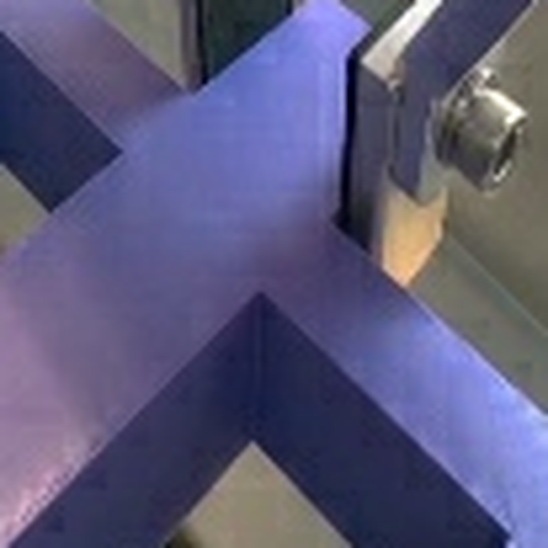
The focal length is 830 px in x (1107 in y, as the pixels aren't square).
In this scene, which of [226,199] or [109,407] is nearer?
[109,407]

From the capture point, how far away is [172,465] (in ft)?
0.402

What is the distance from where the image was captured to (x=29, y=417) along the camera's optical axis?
0.107 m

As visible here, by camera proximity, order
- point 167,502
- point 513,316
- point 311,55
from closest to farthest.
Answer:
point 167,502
point 311,55
point 513,316

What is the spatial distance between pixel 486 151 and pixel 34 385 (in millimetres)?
65

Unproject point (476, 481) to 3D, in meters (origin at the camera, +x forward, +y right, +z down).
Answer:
(0.106, 0.026, 0.020)

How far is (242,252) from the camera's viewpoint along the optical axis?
0.125 meters

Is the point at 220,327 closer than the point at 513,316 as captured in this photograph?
Yes

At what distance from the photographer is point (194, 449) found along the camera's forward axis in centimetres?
12.6

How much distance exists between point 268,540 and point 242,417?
118 mm

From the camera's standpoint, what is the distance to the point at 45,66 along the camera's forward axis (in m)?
0.143

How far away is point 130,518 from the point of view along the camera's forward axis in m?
0.119

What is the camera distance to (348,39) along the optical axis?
152mm

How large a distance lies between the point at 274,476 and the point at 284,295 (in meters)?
0.155

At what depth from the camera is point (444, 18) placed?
108mm

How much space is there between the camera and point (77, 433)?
0.107m

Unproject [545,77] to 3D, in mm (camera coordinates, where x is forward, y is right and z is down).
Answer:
(546, 175, -95)

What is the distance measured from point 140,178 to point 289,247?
0.025 metres

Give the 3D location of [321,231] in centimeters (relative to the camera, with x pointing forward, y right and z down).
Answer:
(12.8, 0.7, -0.5)

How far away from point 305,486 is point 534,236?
43.5 cm

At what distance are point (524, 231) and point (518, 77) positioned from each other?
78mm

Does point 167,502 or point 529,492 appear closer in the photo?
point 529,492

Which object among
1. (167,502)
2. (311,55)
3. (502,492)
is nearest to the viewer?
(502,492)
